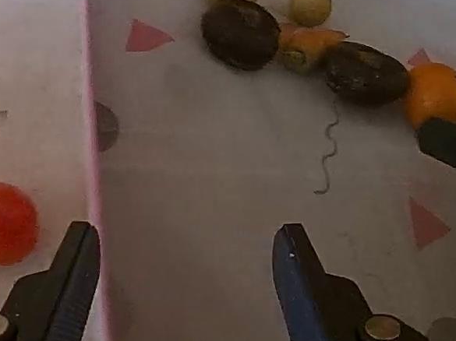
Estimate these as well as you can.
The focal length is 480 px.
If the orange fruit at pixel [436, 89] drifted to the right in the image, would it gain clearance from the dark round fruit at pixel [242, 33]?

Yes

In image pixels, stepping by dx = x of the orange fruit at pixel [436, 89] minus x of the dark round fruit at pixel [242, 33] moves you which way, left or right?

Right

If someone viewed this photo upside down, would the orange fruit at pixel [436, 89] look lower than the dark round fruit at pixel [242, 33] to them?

No

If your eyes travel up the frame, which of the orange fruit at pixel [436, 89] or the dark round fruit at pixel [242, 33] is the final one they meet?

The dark round fruit

